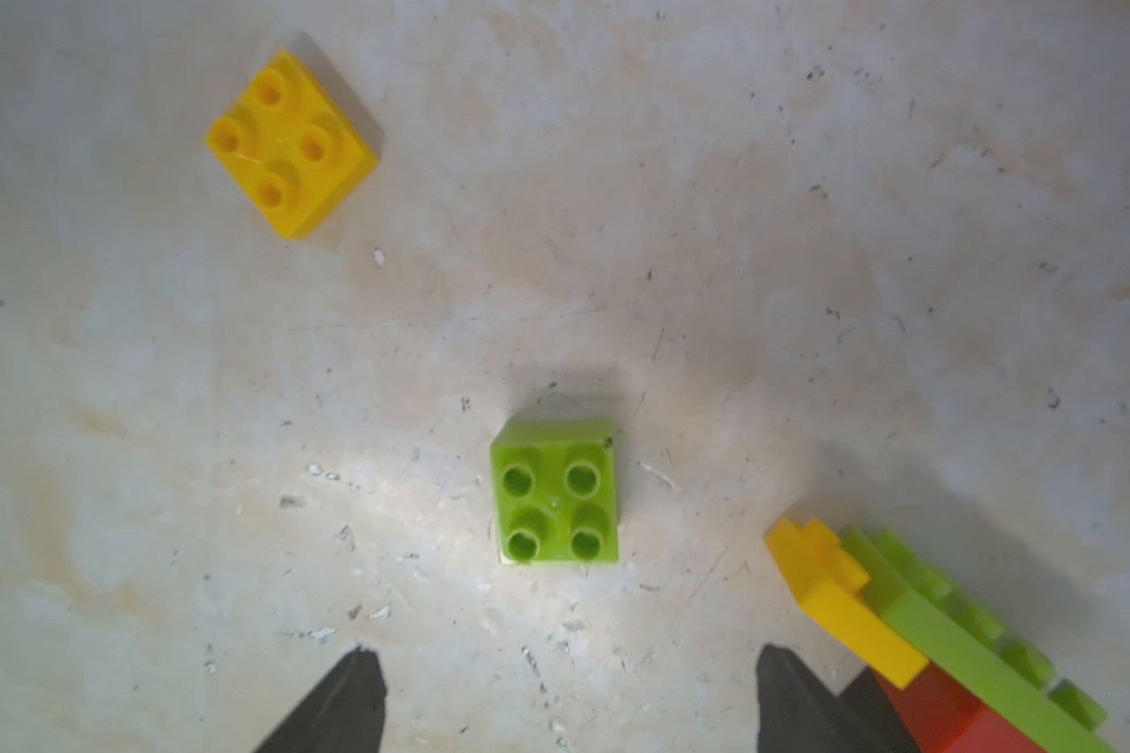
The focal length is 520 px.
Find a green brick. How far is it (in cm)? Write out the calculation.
Position in the image: (548, 458)
Endpoints: (494, 494), (615, 490)
Span in the image = sqrt((615 - 494)**2 + (494 - 490)**2) = 121 px
True span ~ 3.1 cm
Depth = focal length * true span / span in the image = 520 * 3.1 / 121 = 13.3 cm
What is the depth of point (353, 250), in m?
0.15
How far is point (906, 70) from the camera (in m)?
0.13
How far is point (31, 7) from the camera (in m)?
0.15
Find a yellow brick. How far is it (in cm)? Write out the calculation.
Position in the image: (283, 140)
Endpoints: (240, 187), (337, 107)
Span in the image = sqrt((337 - 240)**2 + (187 - 107)**2) = 126 px
True span ~ 3.3 cm
Depth = focal length * true span / span in the image = 520 * 3.3 / 126 = 13.6 cm
